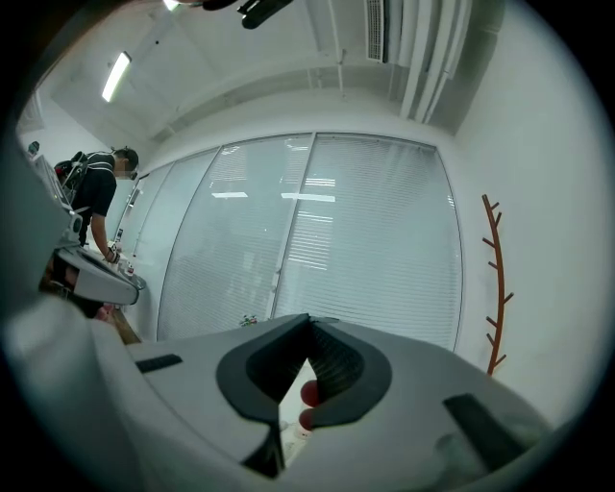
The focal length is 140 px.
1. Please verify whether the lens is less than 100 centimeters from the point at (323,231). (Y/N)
Y
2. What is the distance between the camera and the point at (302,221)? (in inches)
34.7 inches
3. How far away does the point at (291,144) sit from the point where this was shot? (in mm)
1110 millimeters
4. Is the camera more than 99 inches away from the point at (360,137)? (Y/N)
N
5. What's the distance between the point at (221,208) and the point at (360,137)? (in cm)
128.4 centimeters
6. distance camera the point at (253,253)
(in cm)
87.5 centimeters
